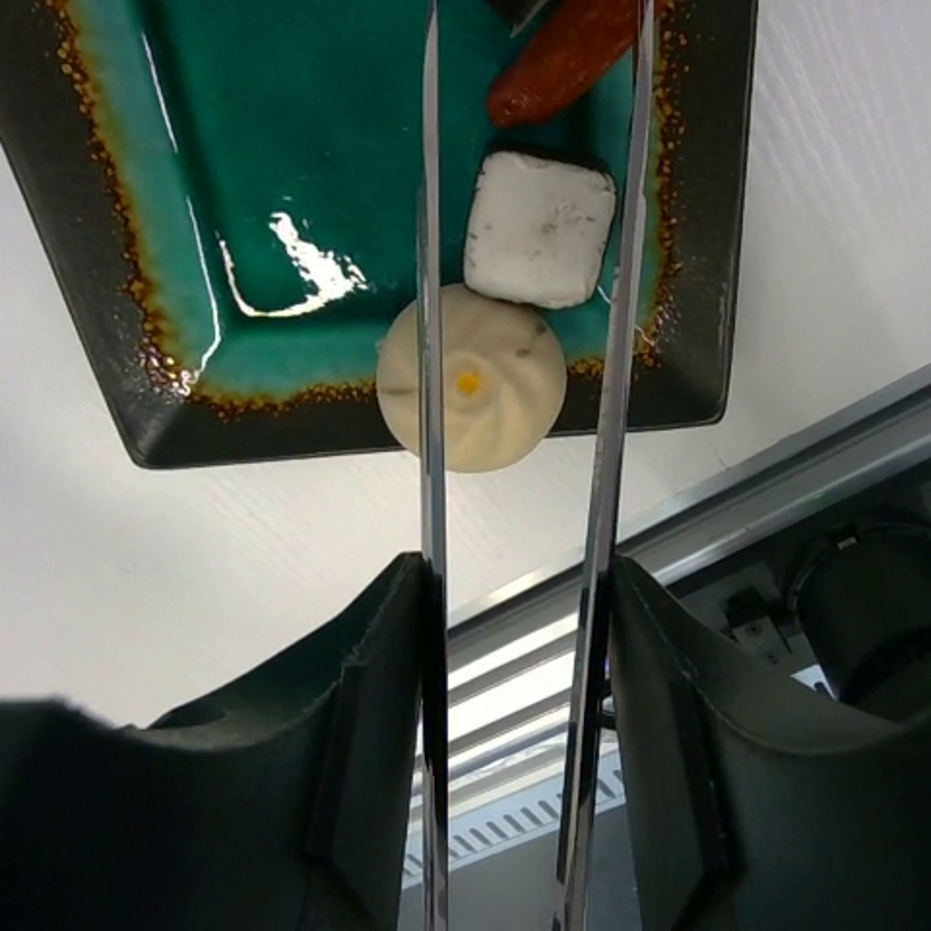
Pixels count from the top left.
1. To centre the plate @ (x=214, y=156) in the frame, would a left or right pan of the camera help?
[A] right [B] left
[B] left
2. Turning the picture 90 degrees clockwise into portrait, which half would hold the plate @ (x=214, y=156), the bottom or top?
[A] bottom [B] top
[B] top
